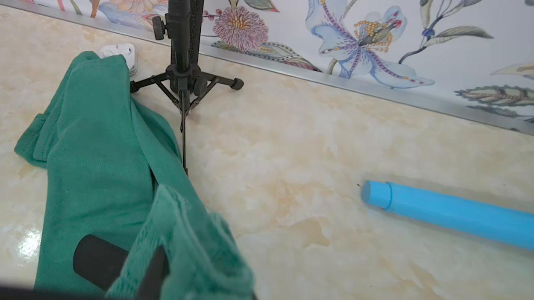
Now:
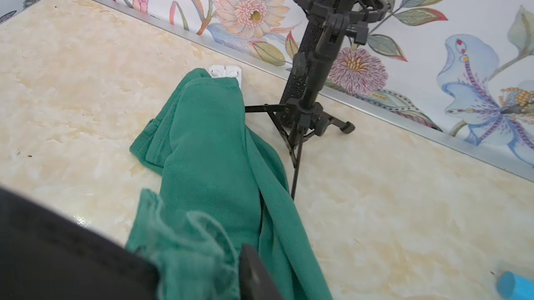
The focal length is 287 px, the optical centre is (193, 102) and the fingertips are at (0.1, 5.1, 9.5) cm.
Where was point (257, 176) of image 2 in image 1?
[144, 148]
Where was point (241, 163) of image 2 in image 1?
[131, 139]
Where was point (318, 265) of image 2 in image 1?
[211, 219]
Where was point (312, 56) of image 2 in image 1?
[167, 18]
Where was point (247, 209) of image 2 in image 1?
[138, 183]
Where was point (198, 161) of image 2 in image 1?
[84, 147]
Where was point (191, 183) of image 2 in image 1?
[78, 171]
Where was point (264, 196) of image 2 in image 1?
[152, 167]
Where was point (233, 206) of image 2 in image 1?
[124, 184]
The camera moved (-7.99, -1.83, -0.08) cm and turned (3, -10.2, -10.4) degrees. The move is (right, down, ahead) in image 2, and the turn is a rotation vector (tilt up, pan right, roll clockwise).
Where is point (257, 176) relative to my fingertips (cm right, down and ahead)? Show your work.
Match in image 1: (144, 148)
Lens distortion: small
With the camera's turn undone = (144, 148) rotated by (-3, 10.2, 10.4) degrees = (186, 158)
Parallax in x = 186 − 257 = -71 px
Pixels from centre = 186 − 193 = -7 px
Depth = (focal length × move right − pixels from centre × move ahead) ÷ parallax = (287 × (-7.99) − (-7) × (-0.08)) ÷ (-71) = (-2293.13 − 0.56) ÷ (-71) = -2293.69 ÷ (-71) = 32.3 cm
Right of the camera ≈ 7.2 cm
Down from the camera ≈ 7.7 cm
Offset = (right, down, depth) − fingertips = (7.2, 7.7, 32.3) − (0.1, 5.1, 9.5) = (7.1, 2.6, 22.8) cm
If I closed now, would that point be between the fingertips? no
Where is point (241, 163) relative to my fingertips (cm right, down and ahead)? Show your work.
Match in image 1: (131, 139)
Lens distortion: small
With the camera's turn undone = (131, 139) rotated by (-3, 10.2, 10.4) degrees = (176, 146)
Parallax in x = 176 − 241 = -65 px
Pixels from centre = 176 − 193 = -17 px
Depth = (focal length × move right − pixels from centre × move ahead) ÷ parallax = (287 × (-7.99) − (-17) × (-0.08)) ÷ (-65) = (-2293.13 − 1.36) ÷ (-65) = -2294.49 ÷ (-65) = 35.3 cm
Right of the camera ≈ 5.9 cm
Down from the camera ≈ 6.9 cm
Offset = (right, down, depth) − fingertips = (5.9, 6.9, 35.3) − (0.1, 5.1, 9.5) = (5.8, 1.8, 25.8) cm
If I closed now, would that point be between the fingertips? no
